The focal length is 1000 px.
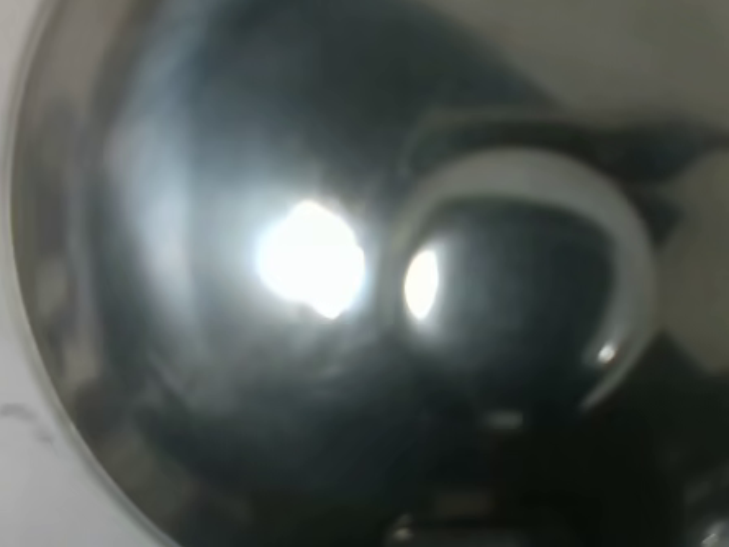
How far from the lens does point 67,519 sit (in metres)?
0.257

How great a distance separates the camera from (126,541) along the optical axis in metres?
0.258

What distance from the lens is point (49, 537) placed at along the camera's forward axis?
0.257 metres

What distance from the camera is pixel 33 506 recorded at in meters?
0.256

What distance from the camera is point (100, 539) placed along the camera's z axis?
10.16 inches

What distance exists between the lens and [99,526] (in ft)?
0.846

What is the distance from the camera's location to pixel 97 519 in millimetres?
258

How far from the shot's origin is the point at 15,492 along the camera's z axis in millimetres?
256
